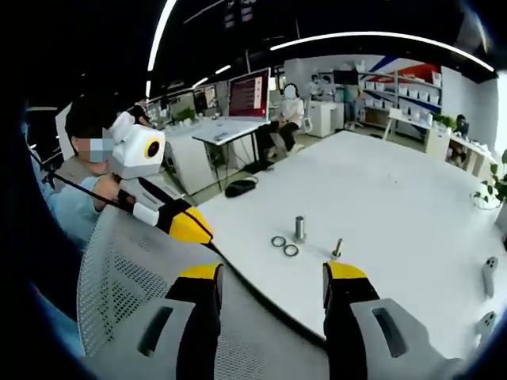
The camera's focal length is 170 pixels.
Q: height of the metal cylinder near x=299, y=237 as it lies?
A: ~2.6 in
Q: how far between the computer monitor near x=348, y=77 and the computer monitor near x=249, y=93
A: ~148.8 in
